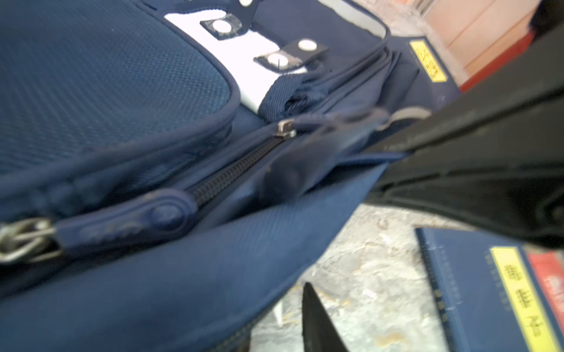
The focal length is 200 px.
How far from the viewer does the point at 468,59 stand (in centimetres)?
49.0

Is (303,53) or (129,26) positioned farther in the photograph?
(303,53)

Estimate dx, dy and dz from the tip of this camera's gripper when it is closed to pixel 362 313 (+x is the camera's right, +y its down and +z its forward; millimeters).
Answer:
(72, 51, 68)

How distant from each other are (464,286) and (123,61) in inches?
12.44

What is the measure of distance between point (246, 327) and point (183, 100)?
3.40 inches

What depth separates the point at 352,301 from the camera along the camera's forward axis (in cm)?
16.4

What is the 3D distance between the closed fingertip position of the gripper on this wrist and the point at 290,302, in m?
0.07

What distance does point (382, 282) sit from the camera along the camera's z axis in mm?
179

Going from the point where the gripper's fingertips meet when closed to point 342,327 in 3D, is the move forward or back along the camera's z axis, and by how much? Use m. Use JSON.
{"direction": "forward", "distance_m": 0.059}

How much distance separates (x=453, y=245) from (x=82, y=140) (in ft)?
0.99

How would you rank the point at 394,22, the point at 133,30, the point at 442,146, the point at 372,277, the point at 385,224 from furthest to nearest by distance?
1. the point at 394,22
2. the point at 385,224
3. the point at 372,277
4. the point at 133,30
5. the point at 442,146

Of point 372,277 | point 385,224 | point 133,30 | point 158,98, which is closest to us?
point 158,98

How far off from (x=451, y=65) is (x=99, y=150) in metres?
0.63

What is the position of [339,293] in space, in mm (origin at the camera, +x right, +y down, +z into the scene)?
(52, 87, 163)

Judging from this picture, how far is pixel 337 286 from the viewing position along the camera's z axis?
0.540ft

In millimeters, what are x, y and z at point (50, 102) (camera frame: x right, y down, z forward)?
(-82, -27, 71)

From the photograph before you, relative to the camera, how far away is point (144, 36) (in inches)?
4.26

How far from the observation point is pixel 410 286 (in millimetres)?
186

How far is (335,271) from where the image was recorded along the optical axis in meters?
0.17

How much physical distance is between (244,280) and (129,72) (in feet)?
0.34

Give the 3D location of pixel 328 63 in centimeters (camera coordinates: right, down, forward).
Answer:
(4.1, -8.7, 15.5)

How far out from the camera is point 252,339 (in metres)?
0.13

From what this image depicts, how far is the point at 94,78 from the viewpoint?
3.37 inches

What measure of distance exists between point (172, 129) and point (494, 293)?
31.5 cm

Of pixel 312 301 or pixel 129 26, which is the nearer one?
pixel 312 301

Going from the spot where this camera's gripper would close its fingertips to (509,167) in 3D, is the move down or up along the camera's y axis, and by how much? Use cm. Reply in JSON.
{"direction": "up", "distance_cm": 5.4}

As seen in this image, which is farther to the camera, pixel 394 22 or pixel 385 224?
pixel 394 22
